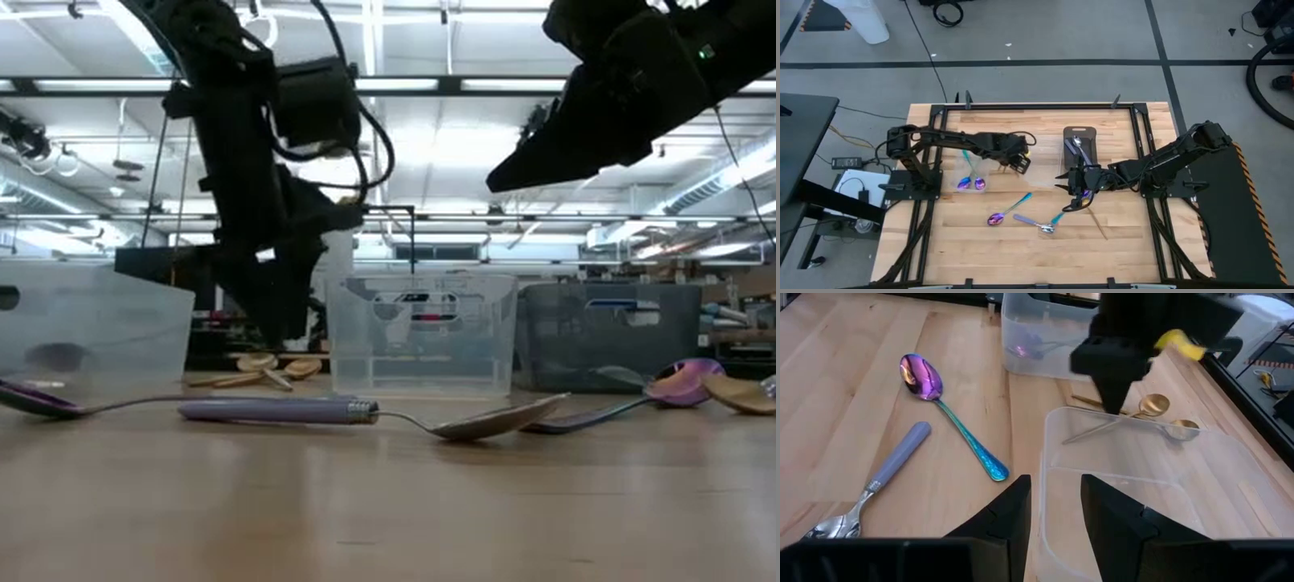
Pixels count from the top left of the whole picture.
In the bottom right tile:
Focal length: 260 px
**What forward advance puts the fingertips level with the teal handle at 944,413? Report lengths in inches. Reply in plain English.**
The remaining forward travel before the fingers are even with the teal handle at 944,413 is 8.1 inches.

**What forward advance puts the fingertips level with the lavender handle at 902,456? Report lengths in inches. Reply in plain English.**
The remaining forward travel before the fingers are even with the lavender handle at 902,456 is 5.4 inches.

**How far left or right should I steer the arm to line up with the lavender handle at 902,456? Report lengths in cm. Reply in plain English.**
The side offset from the fingertips to the lavender handle at 902,456 works out to 14.1 centimeters left.

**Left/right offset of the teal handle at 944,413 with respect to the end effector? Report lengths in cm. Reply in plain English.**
Seen from the wrist camera, the teal handle at 944,413 is offset from the fingertips by 11.8 centimeters left.

